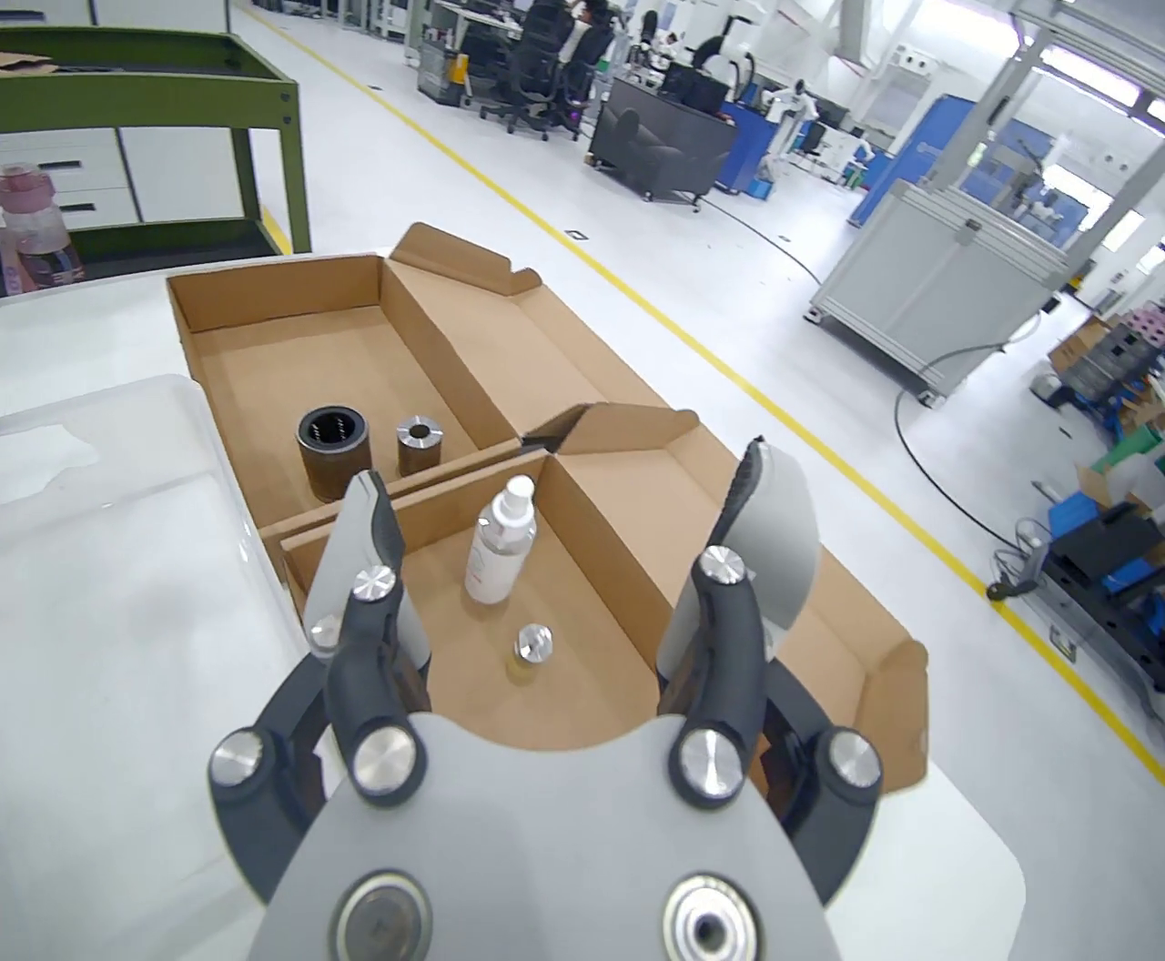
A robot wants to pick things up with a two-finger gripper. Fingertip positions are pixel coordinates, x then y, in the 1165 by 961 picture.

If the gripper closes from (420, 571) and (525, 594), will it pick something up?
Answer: No

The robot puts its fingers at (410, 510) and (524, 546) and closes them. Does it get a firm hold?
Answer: No

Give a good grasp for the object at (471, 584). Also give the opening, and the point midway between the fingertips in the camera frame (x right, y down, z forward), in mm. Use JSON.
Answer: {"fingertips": [[462, 509], [555, 522]], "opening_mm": 60, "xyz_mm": [-39, 34, 280]}

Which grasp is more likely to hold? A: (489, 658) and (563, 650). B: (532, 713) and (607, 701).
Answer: A

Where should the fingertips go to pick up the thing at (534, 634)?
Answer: [[484, 647], [569, 655]]

